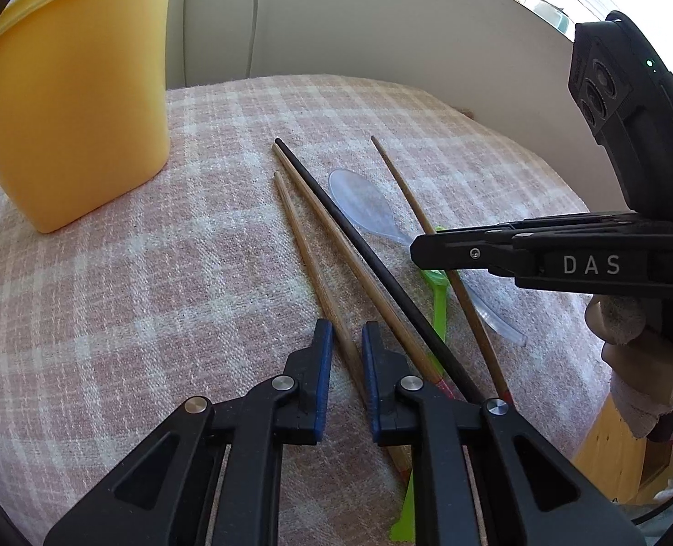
[INFO] closer: the point at (390,185) or the point at (308,382): the point at (308,382)
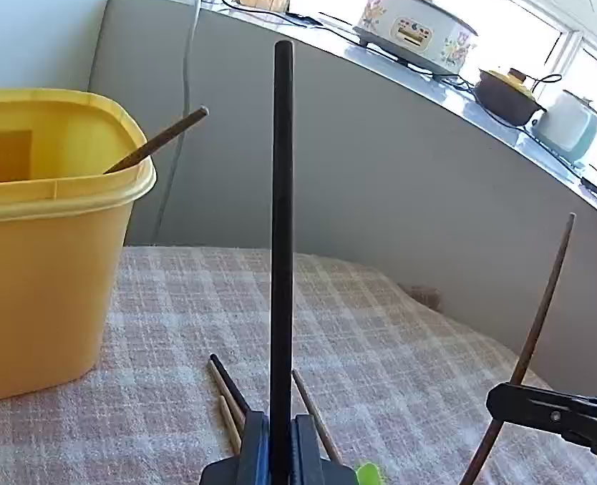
[INFO] closer: the point at (443,66) or the point at (4,347): the point at (4,347)
